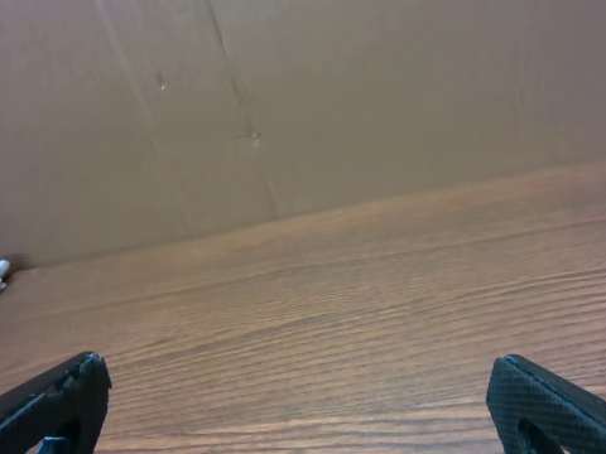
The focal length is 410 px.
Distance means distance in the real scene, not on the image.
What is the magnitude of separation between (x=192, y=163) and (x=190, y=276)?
17.5 cm

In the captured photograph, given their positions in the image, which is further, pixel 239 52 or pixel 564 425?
pixel 239 52

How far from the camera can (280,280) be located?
0.488 meters

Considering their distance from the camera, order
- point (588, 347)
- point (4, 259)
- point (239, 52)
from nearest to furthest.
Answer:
point (588, 347) < point (239, 52) < point (4, 259)

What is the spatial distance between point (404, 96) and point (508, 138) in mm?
159

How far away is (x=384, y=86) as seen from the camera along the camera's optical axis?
1.800ft

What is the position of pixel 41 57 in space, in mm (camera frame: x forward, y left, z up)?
(553, 361, 234)

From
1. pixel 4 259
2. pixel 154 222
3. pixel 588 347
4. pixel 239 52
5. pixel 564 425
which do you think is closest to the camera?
pixel 564 425

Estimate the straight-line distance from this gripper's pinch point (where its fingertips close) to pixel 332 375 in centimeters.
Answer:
25.9

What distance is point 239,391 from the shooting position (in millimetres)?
346

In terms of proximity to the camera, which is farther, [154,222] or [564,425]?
[154,222]

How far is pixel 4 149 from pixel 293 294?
51.7cm

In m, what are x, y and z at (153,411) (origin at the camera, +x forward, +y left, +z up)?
(0.348, 0.128, -0.158)

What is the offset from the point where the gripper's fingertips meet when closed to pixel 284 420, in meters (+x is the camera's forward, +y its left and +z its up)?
(0.214, 0.013, -0.112)

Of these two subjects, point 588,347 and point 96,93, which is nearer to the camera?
point 588,347

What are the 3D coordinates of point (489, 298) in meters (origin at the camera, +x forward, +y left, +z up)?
(0.372, -0.169, -0.065)

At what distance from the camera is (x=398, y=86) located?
548 mm

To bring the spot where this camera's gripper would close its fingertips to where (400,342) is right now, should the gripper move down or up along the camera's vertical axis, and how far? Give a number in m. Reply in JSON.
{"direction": "down", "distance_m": 0.064}

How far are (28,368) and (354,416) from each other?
37.5cm

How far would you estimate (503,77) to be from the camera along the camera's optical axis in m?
0.536

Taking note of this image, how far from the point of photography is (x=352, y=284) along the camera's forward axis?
0.445m

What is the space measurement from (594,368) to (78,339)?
1.664 ft

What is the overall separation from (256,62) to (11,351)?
0.478m

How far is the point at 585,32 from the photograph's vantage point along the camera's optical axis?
0.508m

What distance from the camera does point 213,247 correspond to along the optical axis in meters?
0.616

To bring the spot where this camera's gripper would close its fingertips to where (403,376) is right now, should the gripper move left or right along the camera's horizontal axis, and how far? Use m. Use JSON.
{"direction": "right", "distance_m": 0.079}

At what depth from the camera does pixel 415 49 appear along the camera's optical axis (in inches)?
20.72
